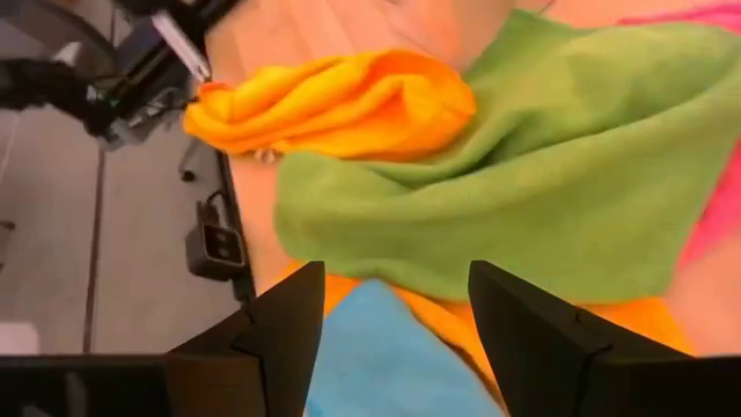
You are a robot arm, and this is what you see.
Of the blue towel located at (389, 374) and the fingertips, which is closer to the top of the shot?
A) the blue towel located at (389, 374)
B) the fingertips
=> B
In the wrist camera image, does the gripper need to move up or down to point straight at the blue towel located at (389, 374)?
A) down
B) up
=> A
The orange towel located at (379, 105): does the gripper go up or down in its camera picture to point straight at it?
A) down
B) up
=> B
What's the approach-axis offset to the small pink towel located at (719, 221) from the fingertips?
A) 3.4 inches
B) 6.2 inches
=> A
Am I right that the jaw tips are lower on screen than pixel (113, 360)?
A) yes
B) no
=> B
